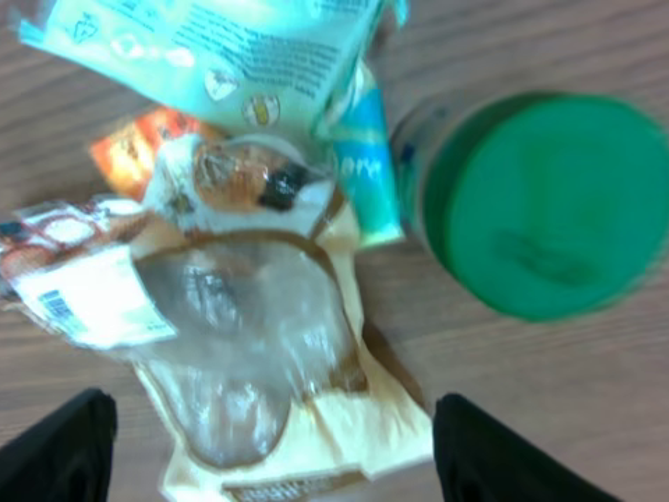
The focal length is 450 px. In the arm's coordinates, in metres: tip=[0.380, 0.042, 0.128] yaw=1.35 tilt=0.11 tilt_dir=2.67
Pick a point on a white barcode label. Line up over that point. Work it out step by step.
White barcode label: pixel (88, 297)
Going straight down, the gripper lands at: (279, 275)
Error right in the image ≈ -0.070 m
Error up in the image ≈ -0.007 m
Image right, in the arm's axes = (cos(yaw), sin(yaw)) = (cos(1.35), sin(1.35)) = (0.219, 0.976)
Image up, in the arm's axes = (-sin(yaw), cos(yaw)) = (-0.976, 0.219)
Move = error right * image right + error up * image up = -0.070 * (0.219, 0.976) + (-0.007) * (-0.976, 0.219) = (-0.008, -0.070) m
New position = tip + move = (0.380, 0.042) + (-0.008, -0.070) = (0.372, -0.028) m
Distance to move = sqrt((-0.008)^2 + (-0.070)^2) = 0.070 m
Lined up before the move (within 0.02 m)? 0.070 >= 0.02, so no
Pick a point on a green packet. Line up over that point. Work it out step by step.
Green packet: pixel (243, 62)
Going straight down, the gripper lands at: (279, 275)
Error right in the image ≈ -0.012 m
Error up in the image ≈ 0.074 m
Image right, in the arm's axes = (cos(yaw), sin(yaw)) = (cos(1.35), sin(1.35)) = (0.219, 0.976)
Image up, in the arm's axes = (-sin(yaw), cos(yaw)) = (-0.976, 0.219)
Move = error right * image right + error up * image up = -0.012 * (0.219, 0.976) + 0.074 * (-0.976, 0.219) = (-0.075, 0.004) m
New position = tip + move = (0.380, 0.042) + (-0.075, 0.004) = (0.305, 0.046) m
Distance to move = sqrt((-0.075)^2 + 0.004^2) = 0.075 m
Lined up before the move (within 0.02 m)? 0.075 >= 0.02, so no
